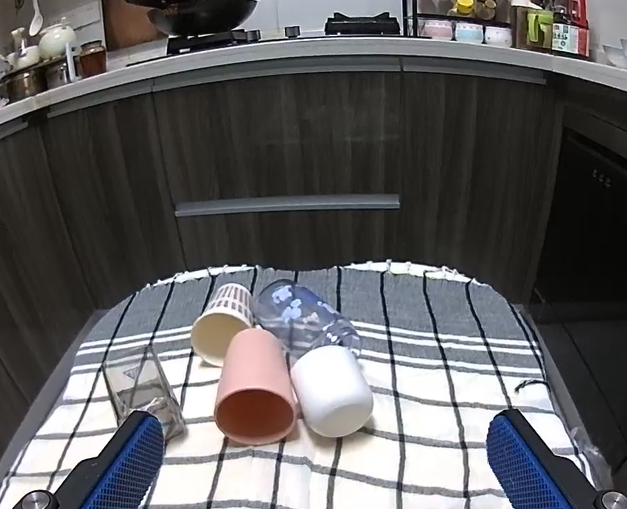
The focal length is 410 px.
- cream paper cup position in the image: 222,324
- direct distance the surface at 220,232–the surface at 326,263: 29.5 centimeters
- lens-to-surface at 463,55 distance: 81.0 centimeters
